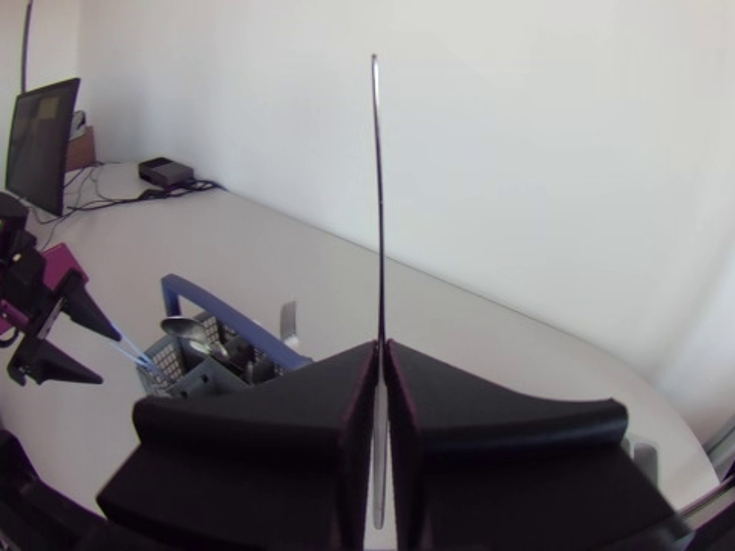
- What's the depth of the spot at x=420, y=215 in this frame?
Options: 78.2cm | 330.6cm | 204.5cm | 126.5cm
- 78.2cm
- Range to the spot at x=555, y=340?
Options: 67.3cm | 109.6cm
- 67.3cm
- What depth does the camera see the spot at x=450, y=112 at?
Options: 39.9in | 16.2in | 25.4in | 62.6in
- 25.4in
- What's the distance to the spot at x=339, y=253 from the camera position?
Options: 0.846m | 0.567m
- 0.846m
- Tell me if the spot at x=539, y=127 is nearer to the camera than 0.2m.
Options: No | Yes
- No
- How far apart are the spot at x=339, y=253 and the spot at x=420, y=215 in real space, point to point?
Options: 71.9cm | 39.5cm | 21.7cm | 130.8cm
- 21.7cm
